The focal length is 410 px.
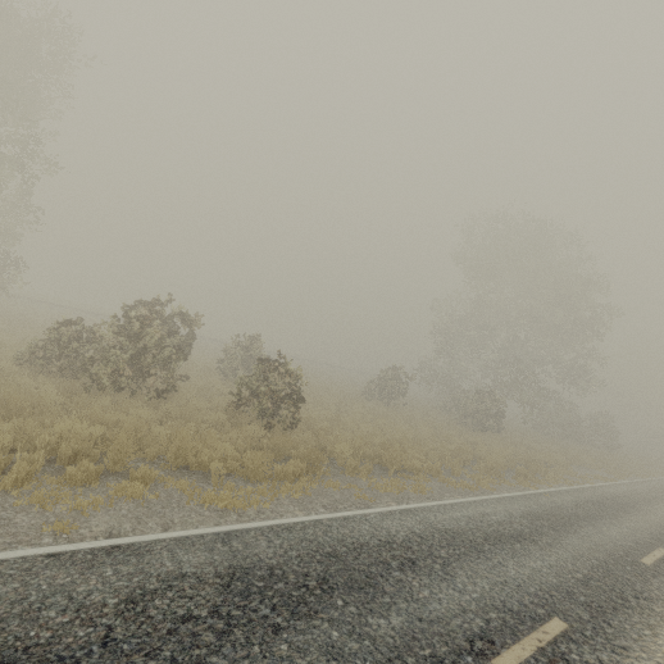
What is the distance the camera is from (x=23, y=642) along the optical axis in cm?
349

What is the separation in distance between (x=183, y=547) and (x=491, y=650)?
3.94 metres

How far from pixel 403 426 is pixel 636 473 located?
1809cm

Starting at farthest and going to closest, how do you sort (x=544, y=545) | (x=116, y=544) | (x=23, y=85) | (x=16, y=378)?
(x=23, y=85), (x=16, y=378), (x=544, y=545), (x=116, y=544)

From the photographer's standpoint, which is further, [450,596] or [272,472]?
[272,472]

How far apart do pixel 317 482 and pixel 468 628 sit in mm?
5030

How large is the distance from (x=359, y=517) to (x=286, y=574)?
2941 mm

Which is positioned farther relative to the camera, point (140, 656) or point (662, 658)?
point (662, 658)

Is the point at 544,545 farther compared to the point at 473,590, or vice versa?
the point at 544,545

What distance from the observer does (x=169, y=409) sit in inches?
485

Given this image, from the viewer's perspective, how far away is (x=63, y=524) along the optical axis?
5.66m

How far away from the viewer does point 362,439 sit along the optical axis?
14.2 metres

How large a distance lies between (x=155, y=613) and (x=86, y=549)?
1.46m

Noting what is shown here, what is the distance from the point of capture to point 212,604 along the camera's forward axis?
4526mm

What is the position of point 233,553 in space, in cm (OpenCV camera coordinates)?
(-133, 299, 569)

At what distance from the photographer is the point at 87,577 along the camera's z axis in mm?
4484

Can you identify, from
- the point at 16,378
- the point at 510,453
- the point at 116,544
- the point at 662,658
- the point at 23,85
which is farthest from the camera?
the point at 23,85

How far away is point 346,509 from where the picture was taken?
873 centimetres

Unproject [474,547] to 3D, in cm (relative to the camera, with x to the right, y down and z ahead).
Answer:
(267, 402, 789)

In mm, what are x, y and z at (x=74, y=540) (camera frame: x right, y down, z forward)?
(-3292, 2661, 5338)

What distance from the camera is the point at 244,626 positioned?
4.31 metres

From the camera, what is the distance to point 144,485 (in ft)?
24.4
